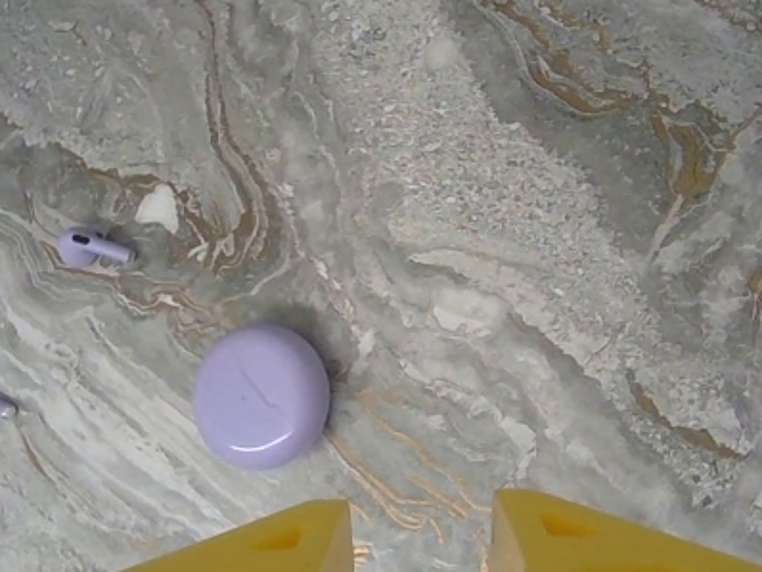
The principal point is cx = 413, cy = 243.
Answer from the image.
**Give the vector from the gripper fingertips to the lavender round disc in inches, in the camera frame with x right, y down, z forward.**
-2.0, 0.4, 6.0

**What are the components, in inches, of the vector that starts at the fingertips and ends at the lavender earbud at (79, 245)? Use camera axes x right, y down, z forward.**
-5.2, -1.4, 7.8

